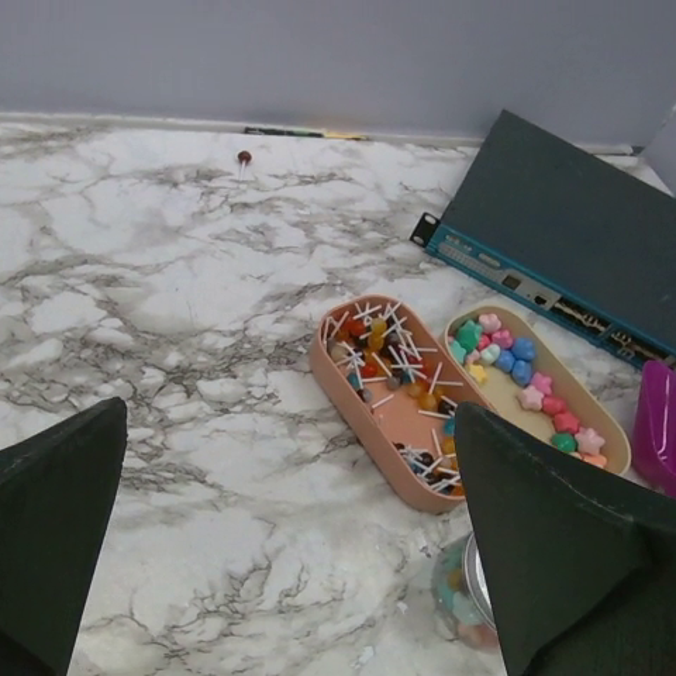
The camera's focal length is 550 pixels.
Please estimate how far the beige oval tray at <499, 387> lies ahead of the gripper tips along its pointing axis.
22.2 centimetres

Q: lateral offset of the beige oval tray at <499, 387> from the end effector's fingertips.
right: 18.2 centimetres

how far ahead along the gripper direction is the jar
3.7 centimetres

